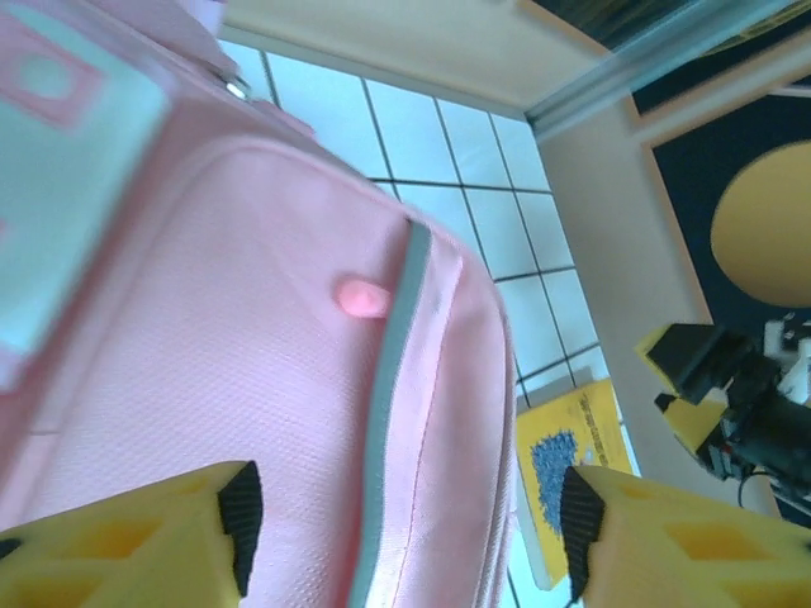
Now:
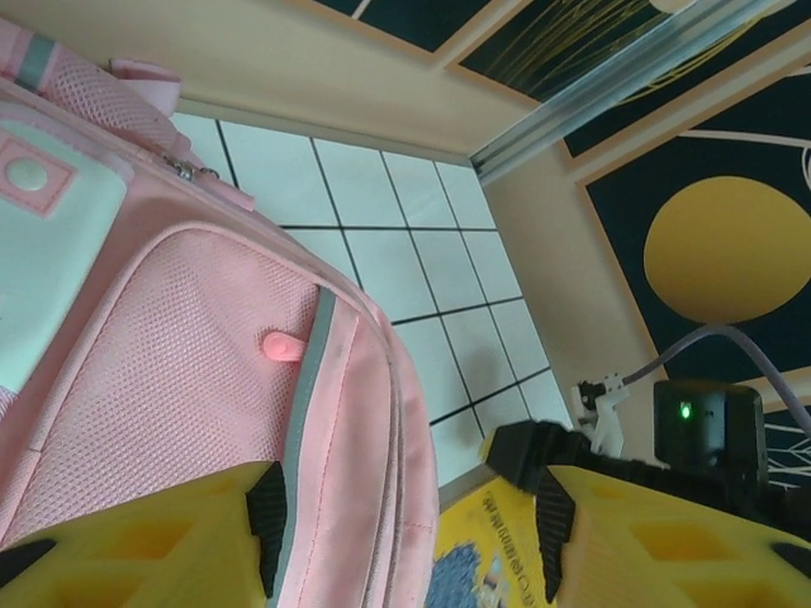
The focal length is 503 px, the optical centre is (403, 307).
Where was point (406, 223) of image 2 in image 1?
[459, 180]
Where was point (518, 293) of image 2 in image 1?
[570, 262]
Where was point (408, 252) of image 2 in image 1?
[461, 212]
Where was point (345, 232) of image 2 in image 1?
[396, 186]
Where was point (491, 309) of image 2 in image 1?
[542, 278]
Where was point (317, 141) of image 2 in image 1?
[368, 82]
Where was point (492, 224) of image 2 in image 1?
[546, 186]
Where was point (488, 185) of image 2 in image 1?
[544, 142]
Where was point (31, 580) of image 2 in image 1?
on the gripper
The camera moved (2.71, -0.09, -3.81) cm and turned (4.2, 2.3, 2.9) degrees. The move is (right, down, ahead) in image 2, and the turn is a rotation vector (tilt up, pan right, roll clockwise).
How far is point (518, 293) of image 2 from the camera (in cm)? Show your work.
Match in image 1: (570, 262)
Lens distortion: small
With the camera's turn undone = (570, 262) rotated by (-4.2, -2.3, -2.9) degrees = (546, 292)
Parallax in x = 546 - 518 = 28 px
Pixels from centre = 546 - 403 = 143 px
Depth = (focal length · move right - pixels from centre · move ahead) / parallax = (503 · 2.71 - 143 · (-3.81)) / 28 = (1363.13 - (-544.83)) / 28 = 1907.96 / 28 = 68.1 cm
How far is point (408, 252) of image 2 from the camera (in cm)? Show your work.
Match in image 1: (461, 212)
Lens distortion: small
With the camera's turn undone = (461, 212) rotated by (-4.2, -2.3, -2.9) degrees = (436, 248)
Parallax in x = 436 - 408 = 28 px
Pixels from centre = 436 - 403 = 33 px
Depth = (focal length · move right - pixels from centre · move ahead) / parallax = (503 · 2.71 - 33 · (-3.81)) / 28 = (1363.13 - (-125.73)) / 28 = 1488.86 / 28 = 53.2 cm
